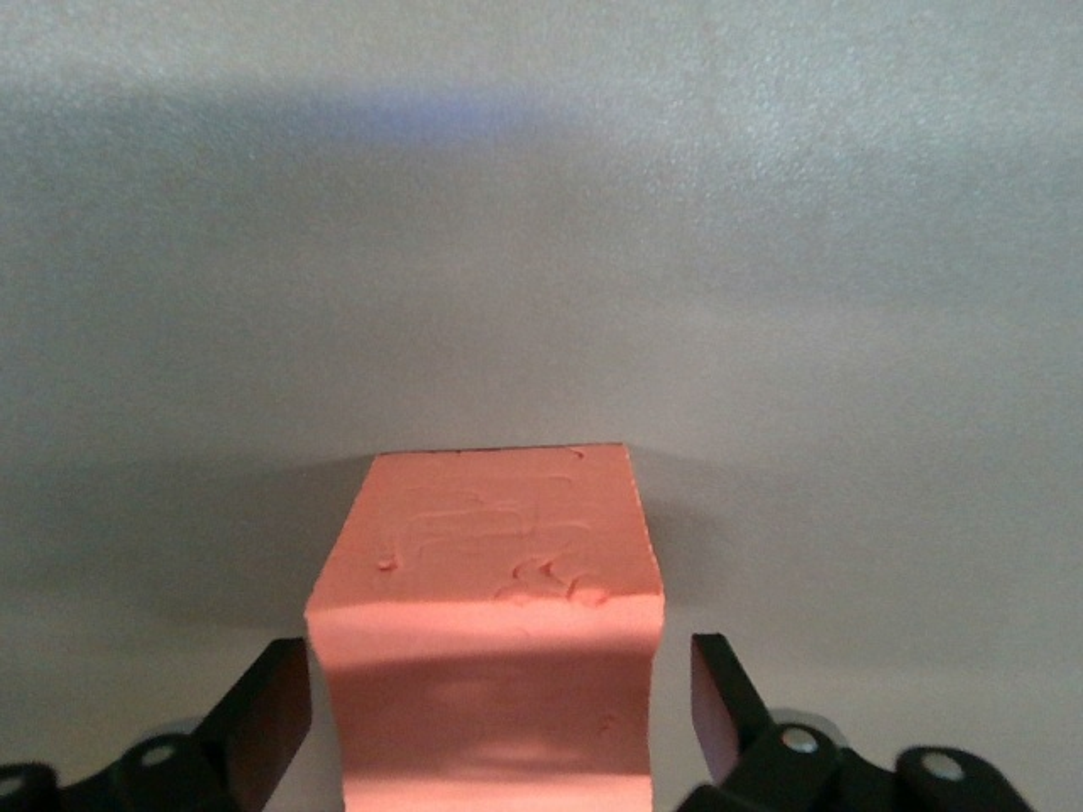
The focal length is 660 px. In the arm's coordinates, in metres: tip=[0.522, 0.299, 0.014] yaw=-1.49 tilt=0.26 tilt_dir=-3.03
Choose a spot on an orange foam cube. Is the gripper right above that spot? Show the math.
Orange foam cube: pixel (483, 577)
Where the gripper would land: (501, 646)
Error right in the image ≈ 0.000 m
Error up in the image ≈ 0.046 m
Image right, in the arm's axes = (cos(yaw), sin(yaw)) = (cos(-1.49), sin(-1.49)) = (0.081, -0.997)
Image up, in the arm's axes = (-sin(yaw), cos(yaw)) = (0.997, 0.081)
Move = error right × image right + error up × image up = 0.000 × (0.081, -0.997) + 0.046 × (0.997, 0.081) = (0.046, 0.004) m
New position = tip + move = (0.522, 0.299) + (0.046, 0.004) = (0.568, 0.303) m
Length of the move = √(0.046² + 0.004²) = 0.046 m
Lined up (within 0.02 m)? 0.046 ≥ 0.02, so no
